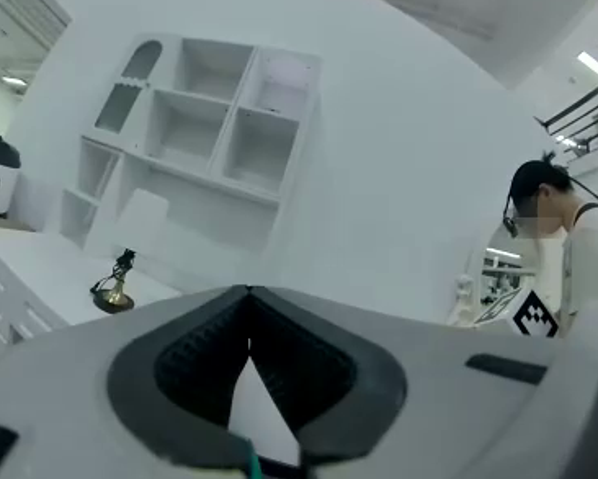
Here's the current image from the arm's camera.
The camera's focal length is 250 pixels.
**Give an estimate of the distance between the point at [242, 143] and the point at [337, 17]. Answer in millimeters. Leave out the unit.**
1049

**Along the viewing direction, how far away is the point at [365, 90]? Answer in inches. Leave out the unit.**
44.2

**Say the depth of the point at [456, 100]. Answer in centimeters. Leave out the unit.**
116.3

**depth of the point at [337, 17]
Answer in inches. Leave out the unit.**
44.4

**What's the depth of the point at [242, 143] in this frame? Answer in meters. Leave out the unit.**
1.027

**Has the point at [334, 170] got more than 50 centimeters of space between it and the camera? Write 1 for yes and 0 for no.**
1

